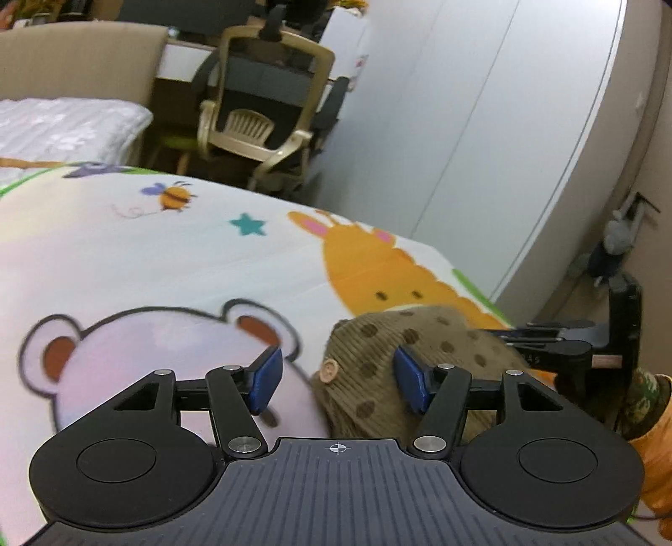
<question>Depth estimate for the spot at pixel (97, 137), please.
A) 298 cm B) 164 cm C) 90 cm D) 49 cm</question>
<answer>D) 49 cm</answer>
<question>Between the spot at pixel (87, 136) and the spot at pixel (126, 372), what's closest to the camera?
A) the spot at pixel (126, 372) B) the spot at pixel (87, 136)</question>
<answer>A) the spot at pixel (126, 372)</answer>
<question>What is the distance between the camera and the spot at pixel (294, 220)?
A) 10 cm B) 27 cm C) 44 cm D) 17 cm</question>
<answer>C) 44 cm</answer>
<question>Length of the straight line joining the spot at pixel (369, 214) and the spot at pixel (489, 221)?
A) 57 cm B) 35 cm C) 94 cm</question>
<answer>A) 57 cm</answer>
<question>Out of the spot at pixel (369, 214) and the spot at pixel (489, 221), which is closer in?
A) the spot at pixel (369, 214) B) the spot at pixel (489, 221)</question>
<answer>B) the spot at pixel (489, 221)</answer>
